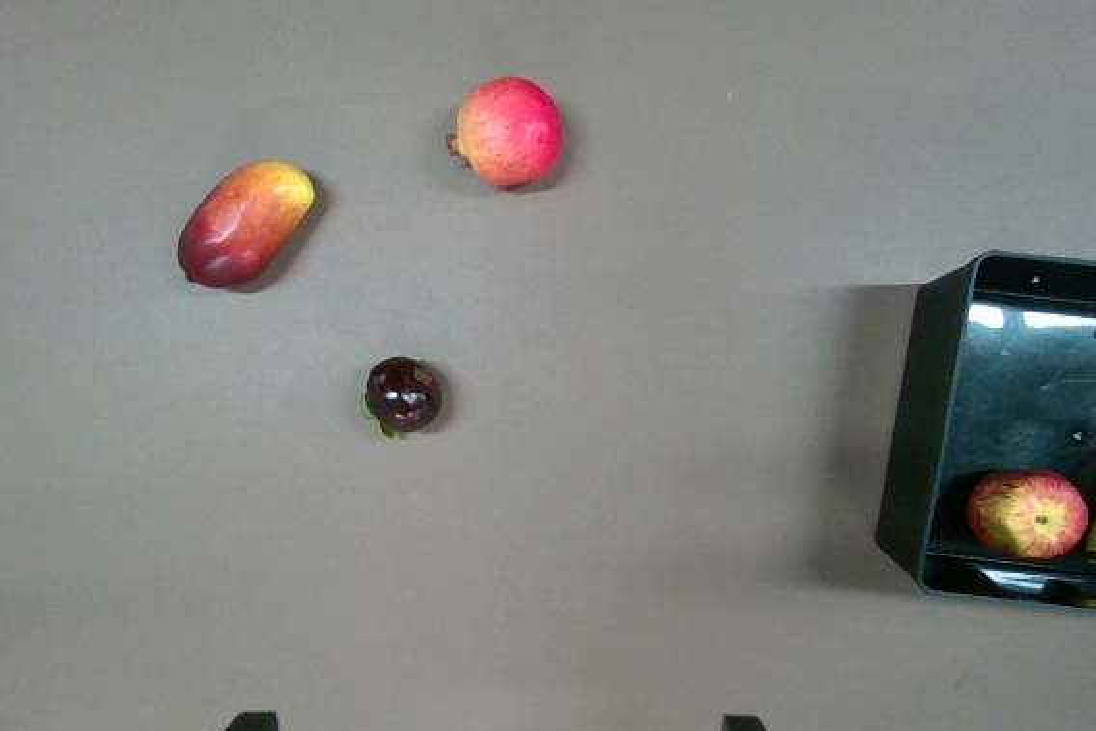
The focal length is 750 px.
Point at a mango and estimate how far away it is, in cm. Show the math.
Pixel: (238, 230)
Edges: (200, 283), (284, 163)
Size in the image = sqrt((284 - 200)^2 + (283 - 163)^2) = 146 px
Actual size: about 11.3 cm
Depth = focal length * actual size / size in the image = 750 * 11.3 / 146 = 58.0 cm
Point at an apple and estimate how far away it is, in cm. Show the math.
Pixel: (1027, 512)
Edges: (1028, 469), (1028, 556)
Size in the image = 556 - 469 = 87 px
Actual size: about 6.6 cm
Depth = focal length * actual size / size in the image = 750 * 6.6 / 87 = 56.9 cm
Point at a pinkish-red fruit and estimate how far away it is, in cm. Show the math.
Pixel: (508, 135)
Edges: (464, 100), (557, 162)
Size in the image = sqrt((557 - 464)^2 + (162 - 100)^2) = 112 px
Actual size: about 7.9 cm
Depth = focal length * actual size / size in the image = 750 * 7.9 / 112 = 52.9 cm
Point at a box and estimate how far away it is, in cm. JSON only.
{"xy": [1017, 380], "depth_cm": 60.7}
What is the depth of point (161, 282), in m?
0.623
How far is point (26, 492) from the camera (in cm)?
65.1
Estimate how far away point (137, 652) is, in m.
0.668
